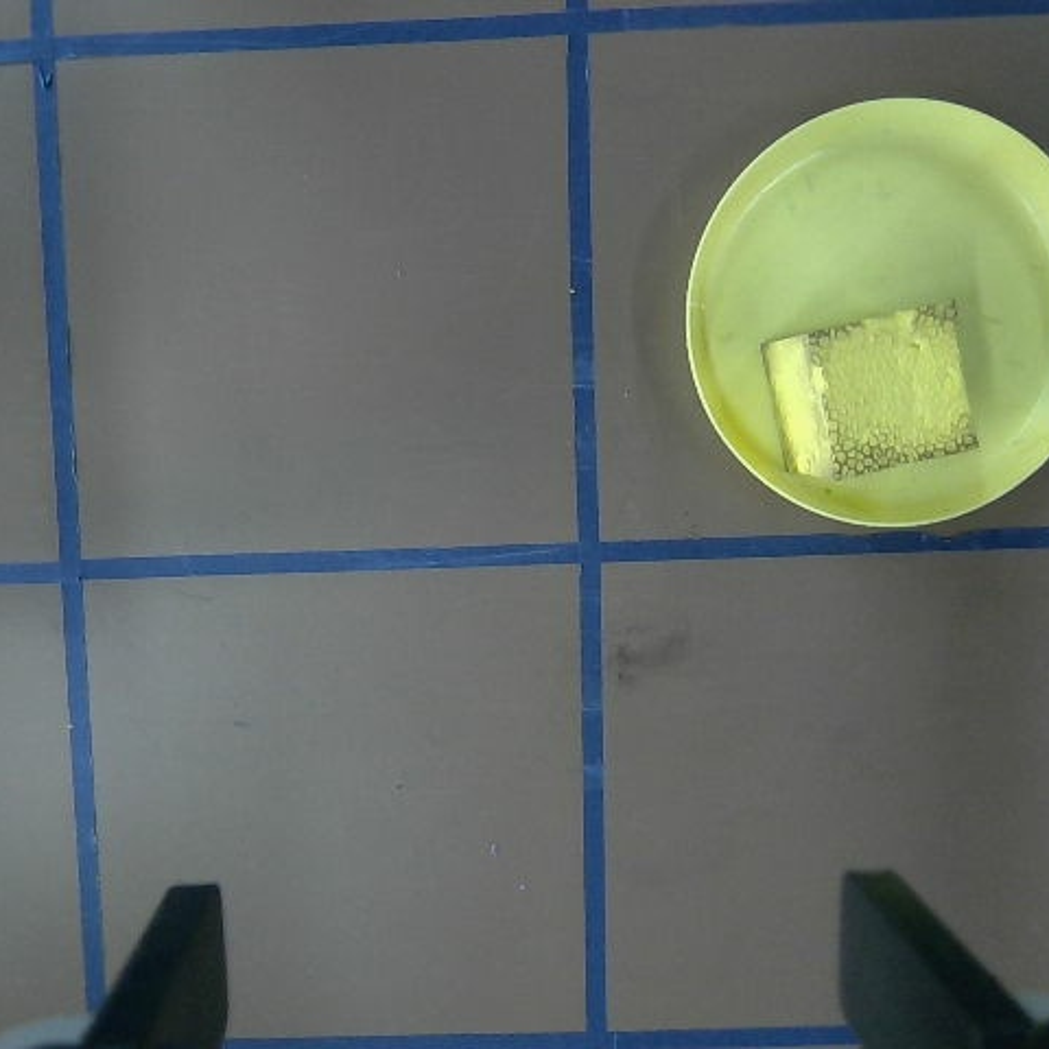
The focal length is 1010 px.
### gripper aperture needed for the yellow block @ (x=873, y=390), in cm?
Roughly 7.8 centimeters.

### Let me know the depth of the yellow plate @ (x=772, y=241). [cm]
The depth is 45.2 centimeters.

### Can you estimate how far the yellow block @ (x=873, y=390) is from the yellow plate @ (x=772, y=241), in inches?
About 3.7 inches.

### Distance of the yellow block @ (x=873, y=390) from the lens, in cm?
It's roughly 39.7 centimeters from the lens.

